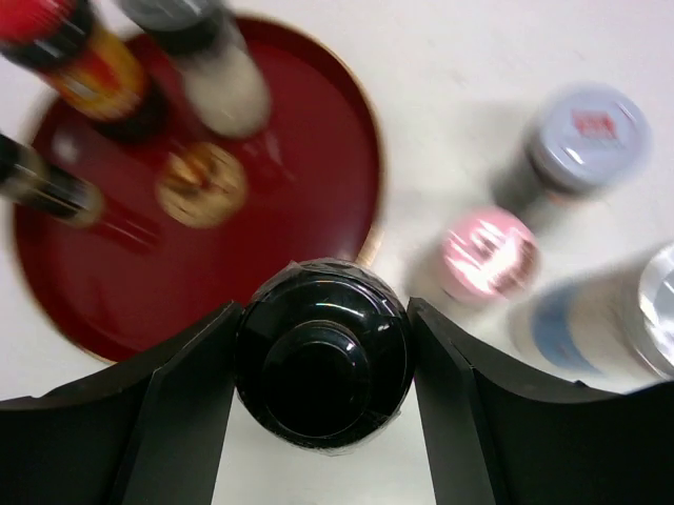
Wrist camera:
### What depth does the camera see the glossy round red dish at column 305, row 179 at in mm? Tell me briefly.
334 mm from the camera.

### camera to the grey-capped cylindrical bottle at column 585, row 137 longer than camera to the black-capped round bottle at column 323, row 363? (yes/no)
Yes

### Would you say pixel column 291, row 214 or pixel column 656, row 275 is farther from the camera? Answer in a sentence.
The farther one is pixel column 291, row 214.

